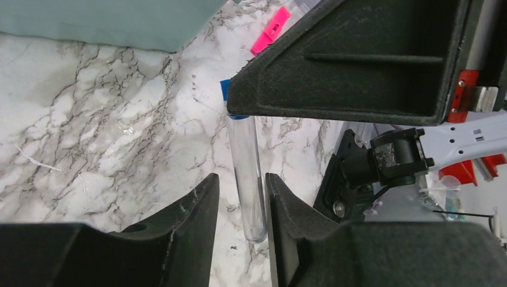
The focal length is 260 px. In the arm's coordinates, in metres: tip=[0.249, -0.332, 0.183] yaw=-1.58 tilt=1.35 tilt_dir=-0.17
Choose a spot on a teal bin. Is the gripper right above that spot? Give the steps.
Teal bin: at (148, 24)
Going straight down, the gripper lands at: (154, 217)
Error right in the image ≈ -0.055 m
Error up in the image ≈ 0.181 m
Image right, in the arm's axes = (cos(yaw), sin(yaw)) = (cos(-1.58), sin(-1.58)) = (-0.009, -1.000)
Image up, in the arm's axes = (-sin(yaw), cos(yaw)) = (1.000, -0.009)
Move = error right · image right + error up · image up = -0.055 · (-0.009, -1.000) + 0.181 · (1.000, -0.009) = (0.181, 0.053) m
Target = tip + move = (0.249, -0.332) + (0.181, 0.053) = (0.430, -0.279) m
Distance to move = √(0.181² + 0.053²) = 0.189 m
Lined up (within 0.02 m)? 0.189 ≥ 0.02, so no
